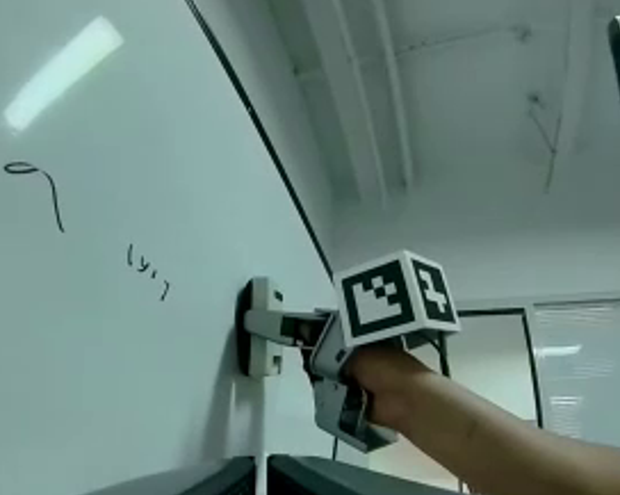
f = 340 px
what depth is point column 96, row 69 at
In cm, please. 22.1cm
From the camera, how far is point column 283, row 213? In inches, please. 21.0in
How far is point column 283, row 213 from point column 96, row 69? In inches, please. 13.6in
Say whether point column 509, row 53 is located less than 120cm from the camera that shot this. no
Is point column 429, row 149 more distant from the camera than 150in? no
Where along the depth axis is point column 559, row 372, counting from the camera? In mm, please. 1719mm
